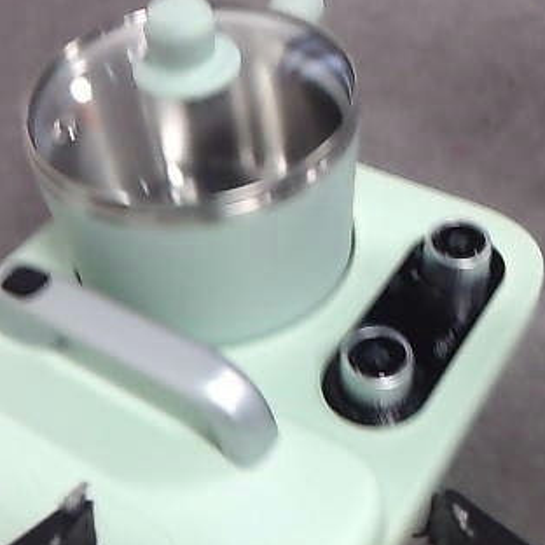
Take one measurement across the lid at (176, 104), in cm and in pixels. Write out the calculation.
Actual size ≈ 15.4 cm
Endpoints: (26, 119), (353, 88)
Size in pixels = √((353 - 26)² + (119 - 88)²) = 328 px
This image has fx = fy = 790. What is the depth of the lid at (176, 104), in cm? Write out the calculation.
Distance = focal length · actual size / size in pixels = 790 · 15.4 / 328 = 37.1 cm
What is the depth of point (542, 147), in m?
0.556
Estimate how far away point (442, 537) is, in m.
0.111
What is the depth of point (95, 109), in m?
0.407
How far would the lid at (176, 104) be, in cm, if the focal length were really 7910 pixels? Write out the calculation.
Distance = focal length · actual size / size in pixels = 7910 · 15.4 / 328 = 371.4 cm
